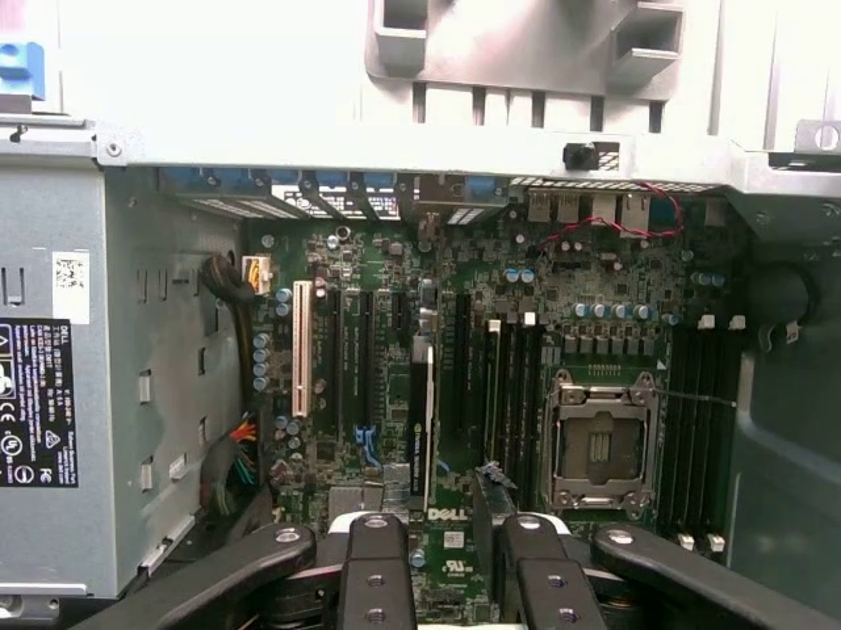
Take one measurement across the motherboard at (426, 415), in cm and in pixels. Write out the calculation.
Actual size ≈ 27.2 cm
Edge pixels: (264, 432), (675, 390)
Size in pixels = √((675 - 264)² + (432 - 390)²) = 413 px
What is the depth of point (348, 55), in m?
0.34
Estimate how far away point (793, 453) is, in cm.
29.7
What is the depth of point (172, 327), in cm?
24.3
